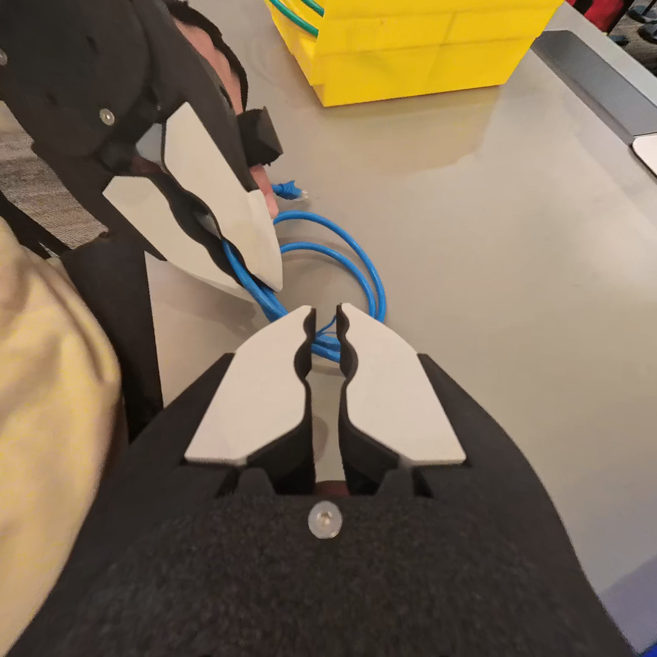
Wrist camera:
Query: whats closer to the camera the spot at (33, 348) or the yellow bin near (409, 60)
Result: The spot at (33, 348).
Query: Say the depth of the spot at (294, 192). (Unit: millimetres)
Result: 250 mm.
Query: Give me the range from the camera to the spot at (367, 216). (Unit: millimetres)
Result: 266 mm.
Query: Next: depth of the spot at (29, 173) minus depth of the spot at (546, 232). (Unit: millimetres)
Result: 773 mm.
Query: How far into the scene is the spot at (92, 389), counting from the camera in millimetres?
Result: 209 mm.
Query: Along the viewing direction, how far away is the spot at (87, 96) in millimetres?
Result: 114 mm.
Query: Tell me how far it is between the spot at (33, 348) and the yellow bin near (409, 60). (Unit: millimetres)
Result: 443 mm.
